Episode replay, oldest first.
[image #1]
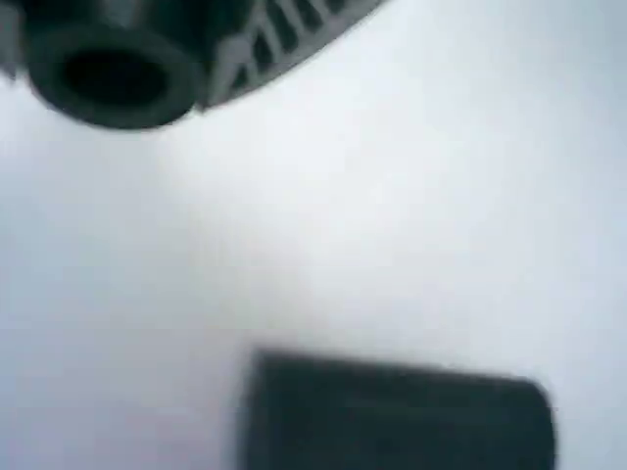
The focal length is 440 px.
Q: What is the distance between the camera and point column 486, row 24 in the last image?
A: Around 141 mm
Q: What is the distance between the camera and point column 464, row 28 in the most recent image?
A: Around 142 mm
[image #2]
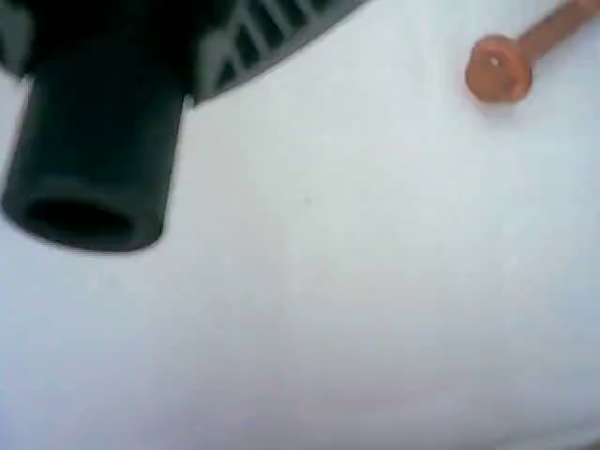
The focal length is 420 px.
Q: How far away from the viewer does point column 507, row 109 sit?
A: Around 201 mm
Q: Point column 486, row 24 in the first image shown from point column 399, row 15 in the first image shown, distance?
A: Around 28 mm
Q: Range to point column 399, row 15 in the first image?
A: Around 139 mm
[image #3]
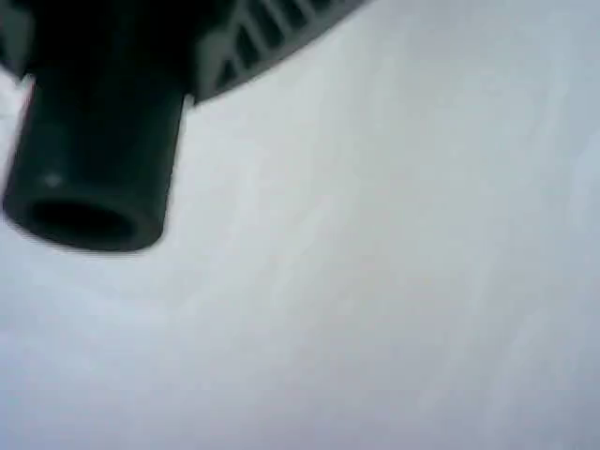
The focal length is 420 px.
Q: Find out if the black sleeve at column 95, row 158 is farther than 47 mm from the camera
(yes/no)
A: Yes
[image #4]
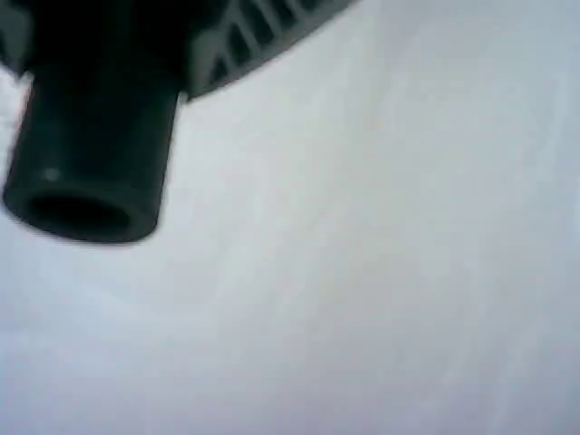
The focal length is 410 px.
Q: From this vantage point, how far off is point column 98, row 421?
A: Around 274 mm
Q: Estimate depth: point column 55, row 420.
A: Around 275 mm
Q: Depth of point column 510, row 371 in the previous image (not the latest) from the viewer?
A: Around 268 mm
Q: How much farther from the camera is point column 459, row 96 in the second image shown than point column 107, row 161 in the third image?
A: 133 mm
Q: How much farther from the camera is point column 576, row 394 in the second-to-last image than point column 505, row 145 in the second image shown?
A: 65 mm
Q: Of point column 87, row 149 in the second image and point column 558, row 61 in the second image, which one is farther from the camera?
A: Point column 558, row 61 in the second image
